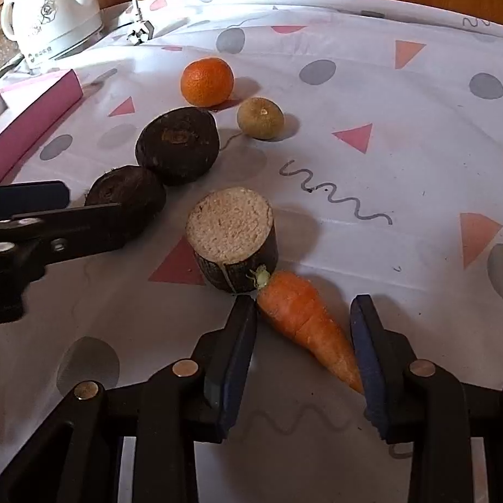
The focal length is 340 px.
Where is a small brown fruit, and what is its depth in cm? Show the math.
Pixel: (261, 118)
Edges: (237, 113), (284, 123)
Apparent size = √((284 − 237)² + (123 − 113)²) = 48 px
Real size ≈ 2.9 cm
Distance = focal length × real size / apparent size = 340 × 2.9 / 48 = 20.5 cm
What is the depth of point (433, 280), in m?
0.132
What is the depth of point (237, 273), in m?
0.122
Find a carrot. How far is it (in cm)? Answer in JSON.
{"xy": [310, 323], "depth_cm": 11.2}
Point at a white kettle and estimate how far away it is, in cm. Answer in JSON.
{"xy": [51, 9], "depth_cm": 31.7}
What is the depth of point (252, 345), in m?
0.107
